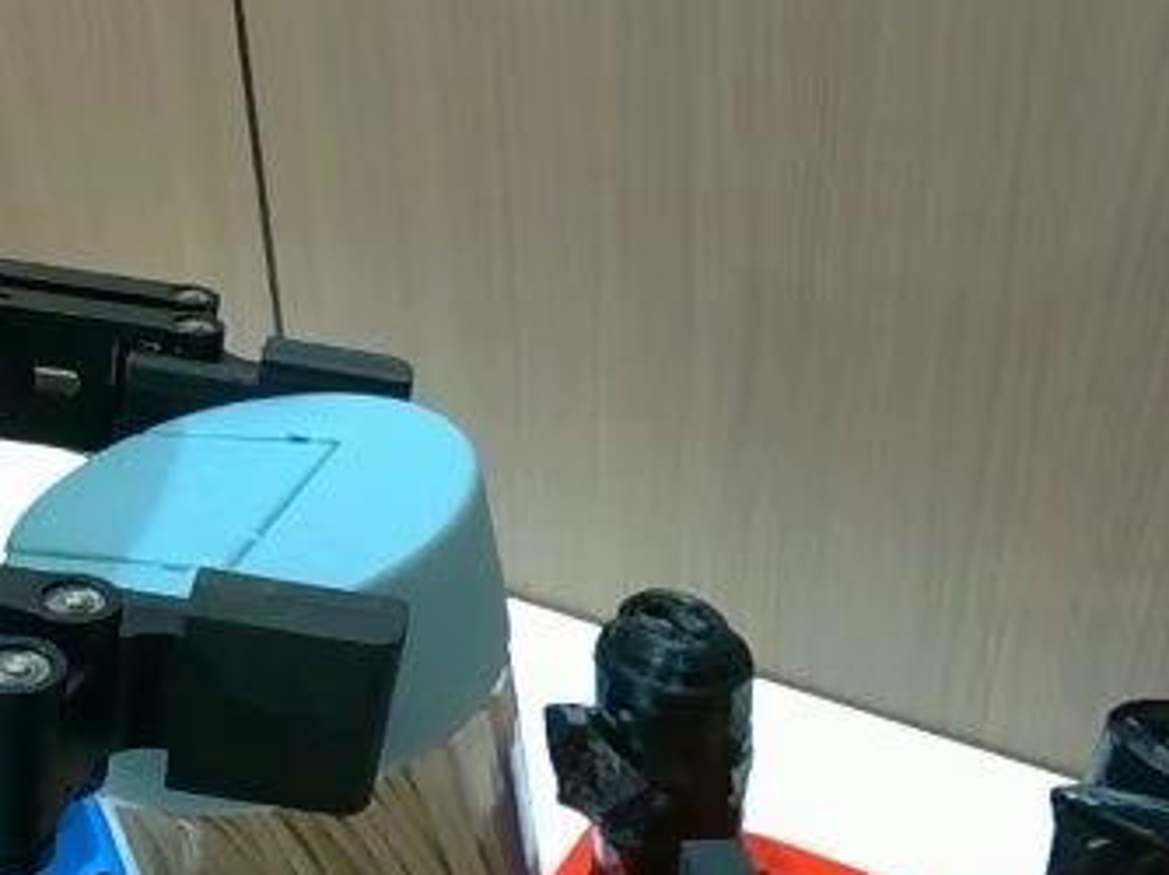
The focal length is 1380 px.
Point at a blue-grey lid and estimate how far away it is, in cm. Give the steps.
Location: (316, 488)
Opposite edges: (133, 439), (504, 642)
Size in the image = √((504 - 133)² + (642 - 439)²) = 423 px
Actual size ≈ 4.7 cm
Depth = focal length · actual size / size in the image = 1380 · 4.7 / 423 = 15.3 cm
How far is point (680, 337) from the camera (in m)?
0.539
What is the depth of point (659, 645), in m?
0.345
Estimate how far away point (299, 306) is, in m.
0.655
